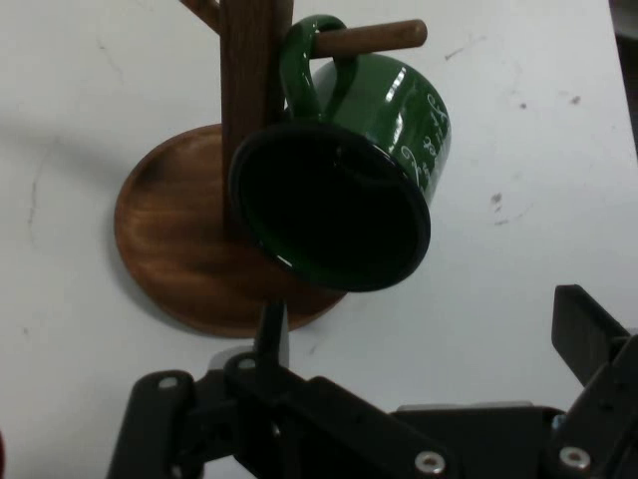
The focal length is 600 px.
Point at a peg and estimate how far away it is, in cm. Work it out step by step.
Pixel: (369, 37)
Edge pixels: (314, 47), (426, 32)
Apparent size = √((426 − 314)² + (47 − 32)²) = 113 px
Physical size ≈ 4.4 cm
Depth = focal length × physical size / apparent size = 600 × 4.4 / 113 = 23.4 cm
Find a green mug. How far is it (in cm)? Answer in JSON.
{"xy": [339, 199], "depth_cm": 31.3}
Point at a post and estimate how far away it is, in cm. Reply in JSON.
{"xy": [254, 79], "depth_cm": 23.5}
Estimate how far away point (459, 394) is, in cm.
33.1
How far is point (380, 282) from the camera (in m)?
0.268
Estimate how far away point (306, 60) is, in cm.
22.4
